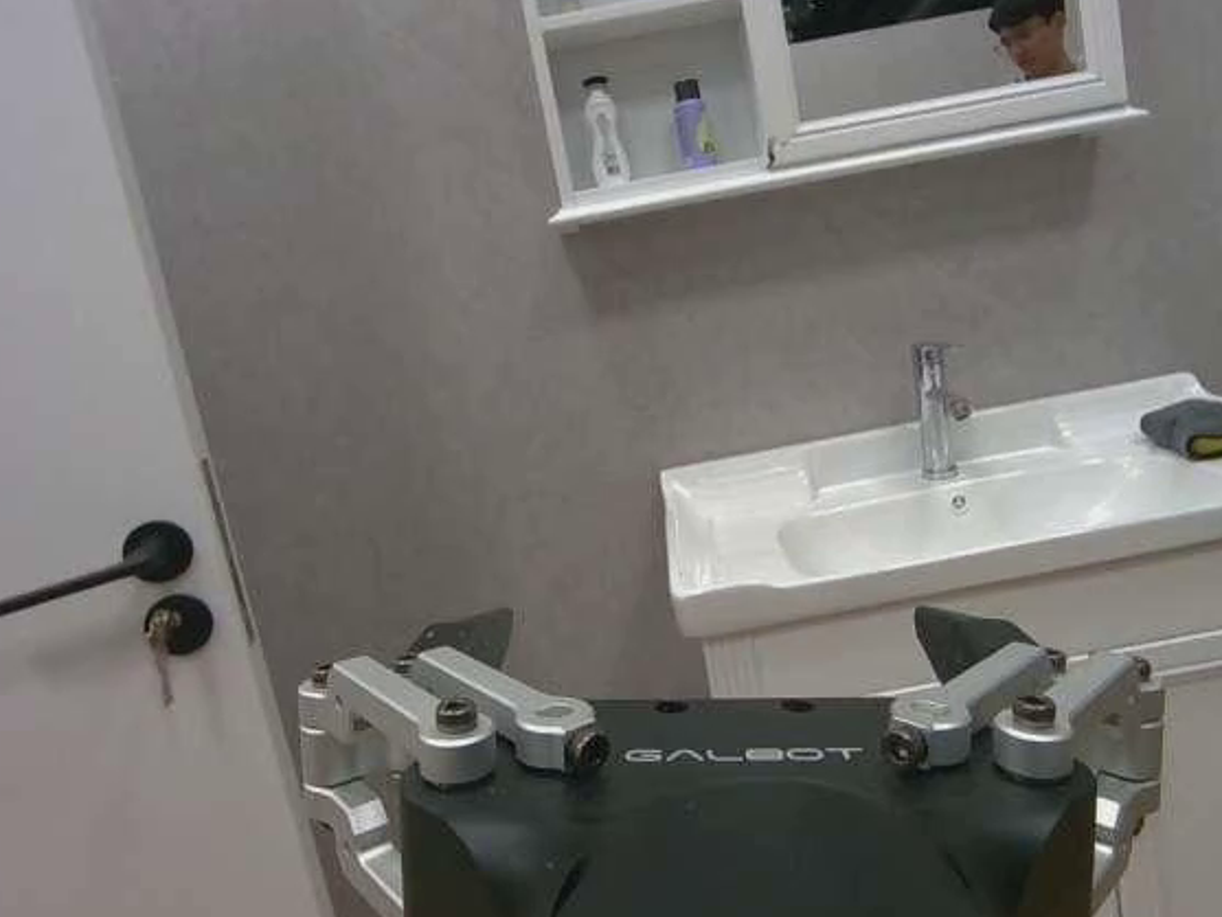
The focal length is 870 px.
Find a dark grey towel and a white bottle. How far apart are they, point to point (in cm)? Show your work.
Dark grey towel: at (1190, 426), depth ≈ 31.7 cm
White bottle: at (611, 161), depth ≈ 32.9 cm
Gap across the image ≈ 23.7 cm
Depth gap = 32.9 - 31.7 = 1.2 cm
Distance = √(gap across the image² + depth gap²) = √(23.7² + 1.2²) = 23.7 cm
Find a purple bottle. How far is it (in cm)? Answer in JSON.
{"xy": [698, 150], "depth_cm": 33.1}
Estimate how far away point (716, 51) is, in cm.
32.2
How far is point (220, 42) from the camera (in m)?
0.328
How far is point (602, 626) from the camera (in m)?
0.369
